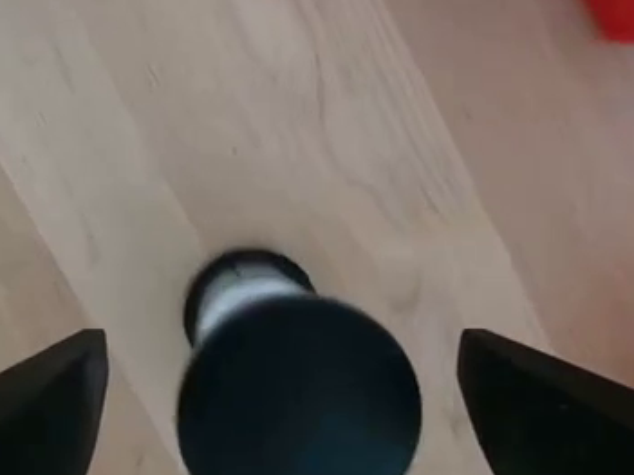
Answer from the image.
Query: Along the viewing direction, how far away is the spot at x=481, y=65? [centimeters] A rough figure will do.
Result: The depth is 22 centimeters.
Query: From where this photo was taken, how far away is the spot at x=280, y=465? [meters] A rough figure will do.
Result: Somewhere near 0.12 meters.
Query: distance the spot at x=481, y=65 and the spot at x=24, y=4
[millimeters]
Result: It comes to 159 millimeters.
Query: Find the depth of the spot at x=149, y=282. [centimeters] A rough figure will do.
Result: I'd say 20 centimeters.
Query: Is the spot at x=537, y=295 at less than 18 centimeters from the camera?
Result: No
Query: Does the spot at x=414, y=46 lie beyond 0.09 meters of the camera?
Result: Yes
